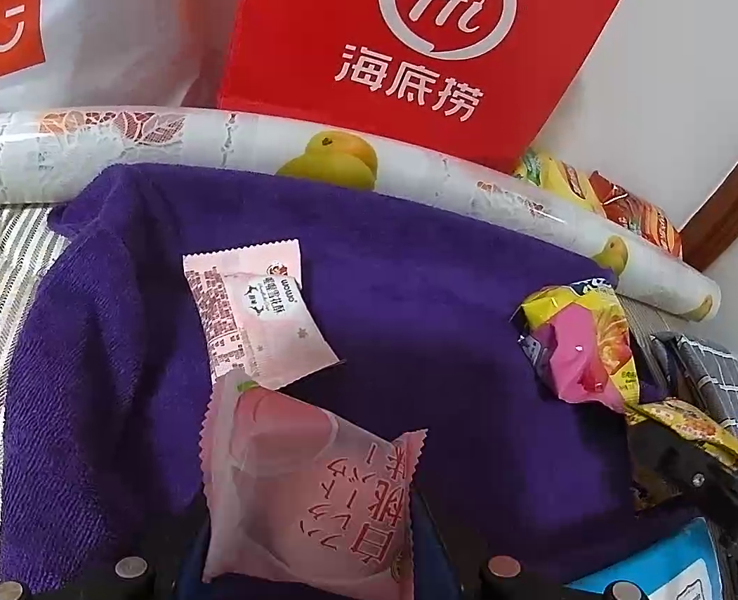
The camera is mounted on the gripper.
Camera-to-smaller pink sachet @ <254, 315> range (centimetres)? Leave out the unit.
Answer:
17
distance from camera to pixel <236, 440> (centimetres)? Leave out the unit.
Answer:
9
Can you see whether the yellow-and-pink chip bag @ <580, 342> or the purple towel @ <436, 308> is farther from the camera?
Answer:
purple towel
